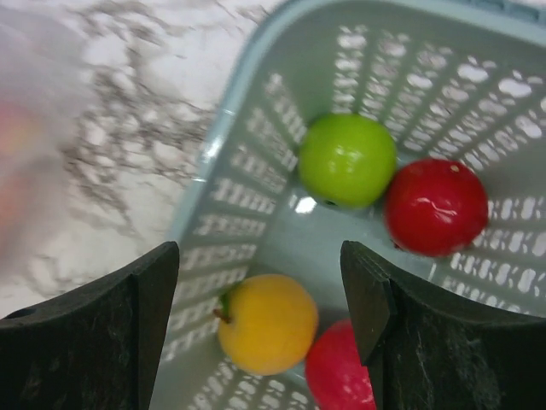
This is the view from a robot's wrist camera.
Is point (214, 182) further away from the camera than point (498, 333)?
(a) Yes
(b) No
(a)
Can you measure point (231, 103) to point (214, 182)?
(a) 0.01 m
(b) 0.04 m
(c) 0.02 m
(d) 0.08 m
(b)
Could you tell me how far apart point (336, 202) and point (498, 333) really are?
(a) 0.22 m
(b) 0.13 m
(c) 0.07 m
(d) 0.39 m
(a)
At what distance from the camera does point (231, 103) appear?
(a) 0.08 m
(b) 0.17 m
(c) 0.04 m
(b)
Between point (467, 80) and point (276, 176), what's the distance?
(a) 0.08 m
(b) 0.04 m
(c) 0.15 m
(d) 0.02 m
(c)
